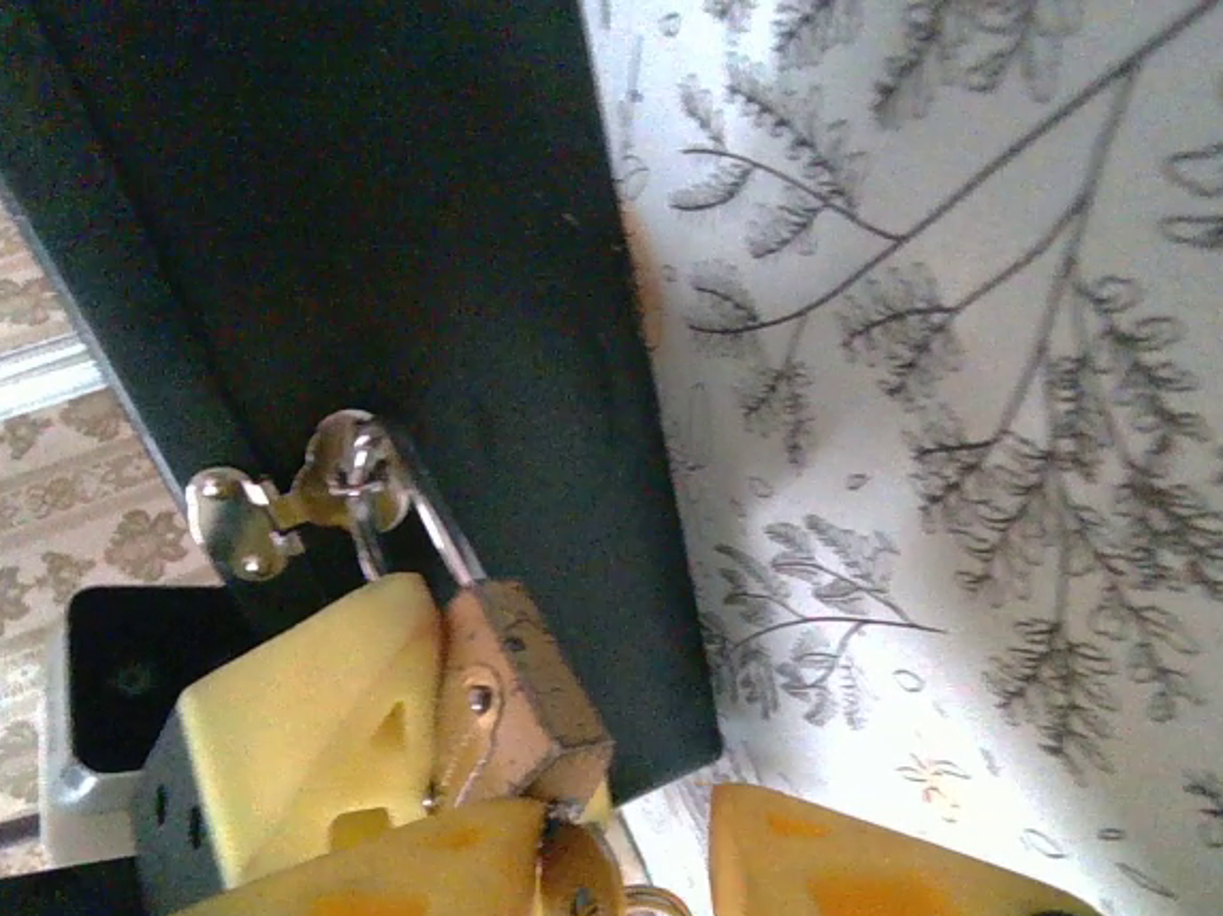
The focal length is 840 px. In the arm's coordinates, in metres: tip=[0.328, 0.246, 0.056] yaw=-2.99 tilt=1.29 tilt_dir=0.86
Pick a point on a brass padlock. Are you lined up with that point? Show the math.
Brass padlock: at (526, 716)
Where the gripper would land, going straight down: (941, 692)
Gap right in the image ≈ -0.016 m
Gap up in the image ≈ -0.001 m
Image right, in the arm's axes = (cos(yaw), sin(yaw)) = (cos(-2.99), sin(-2.99)) = (-0.989, -0.151)
Image up, in the arm's axes = (-sin(yaw), cos(yaw)) = (0.151, -0.989)
Move = gap right × image right + gap up × image up = -0.016 × (-0.989, -0.151) + (-0.001) × (0.151, -0.989) = (0.016, 0.003) m
Target = tip + move = (0.328, 0.246) + (0.016, 0.003) = (0.344, 0.249) m
Length of the move = √(0.016² + 0.003²) = 0.016 m
Lined up (within 0.02 m)? 0.016 < 0.02, so yes
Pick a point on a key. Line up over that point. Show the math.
Key: at (581, 865)
Where the gripper would land, going straight down: (941, 692)
Gap right in the image ≈ 0.001 m
Gap up in the image ≈ -0.015 m
Image right, in the arm's axes = (cos(yaw), sin(yaw)) = (cos(-2.99), sin(-2.99)) = (-0.989, -0.151)
Image up, in the arm's axes = (-sin(yaw), cos(yaw)) = (0.151, -0.989)
Move = gap right × image right + gap up × image up = 0.001 × (-0.989, -0.151) + (-0.015) × (0.151, -0.989) = (-0.003, 0.015) m
Target = tip + move = (0.328, 0.246) + (-0.003, 0.015) = (0.325, 0.261) m
Length of the move = √((-0.003)² + 0.015²) = 0.015 m
Lined up before moving (within 0.02 m)? 0.015 < 0.02, so yes
